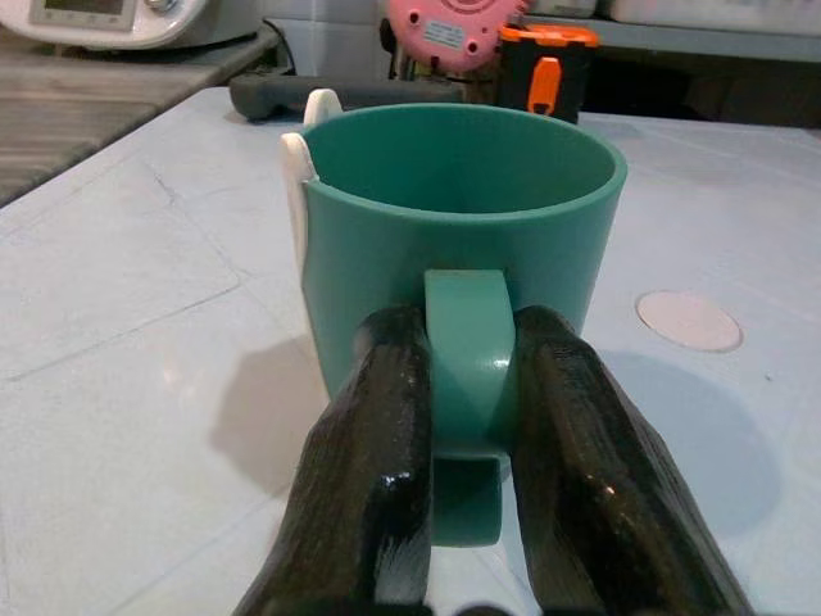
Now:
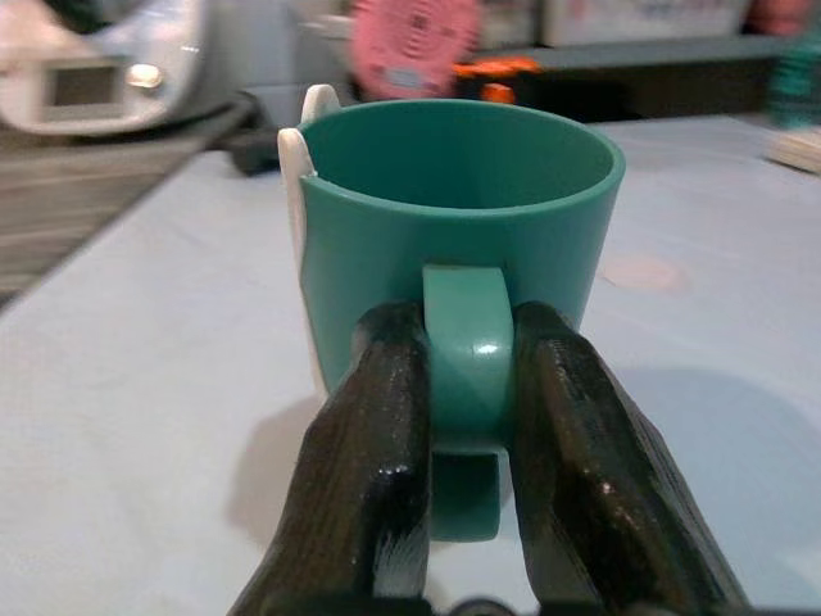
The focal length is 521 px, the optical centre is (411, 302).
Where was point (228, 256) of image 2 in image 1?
[210, 218]
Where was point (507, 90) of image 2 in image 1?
[554, 62]
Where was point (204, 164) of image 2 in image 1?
[210, 102]
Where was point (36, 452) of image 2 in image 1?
out of view
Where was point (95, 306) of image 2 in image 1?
[41, 261]
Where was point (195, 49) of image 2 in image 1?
out of view
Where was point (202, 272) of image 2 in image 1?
[174, 235]
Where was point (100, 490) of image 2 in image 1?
out of view
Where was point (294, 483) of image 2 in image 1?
on the gripper
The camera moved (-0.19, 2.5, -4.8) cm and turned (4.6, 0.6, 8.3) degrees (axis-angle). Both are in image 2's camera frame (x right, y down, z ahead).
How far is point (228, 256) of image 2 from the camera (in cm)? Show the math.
In image 1: (210, 218)
Lens distortion: small
Without the rotation = (210, 218) rotated by (-4.6, -0.6, -8.3) degrees = (198, 290)
Parallax in y = 290 - 256 = 34 px
Pixels from centre = 290 - 302 = -12 px
Depth = (focal length × move down - pixels from centre × move ahead) / parallax = (521 × 2.5 - (-12) × (-4.8)) / 34 = (1302.5 - 57.6) / 34 = 1244.9 / 34 = 36.6 cm
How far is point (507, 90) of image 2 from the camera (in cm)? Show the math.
In image 1: (554, 62)
Lens distortion: small
Without the rotation = (554, 62) rotated by (-4.6, -0.6, -8.3) degrees = (512, 95)
Parallax in x = 512 - 507 = 5 px, too small to triangulate
Depth by eye ≈ 49.5 cm
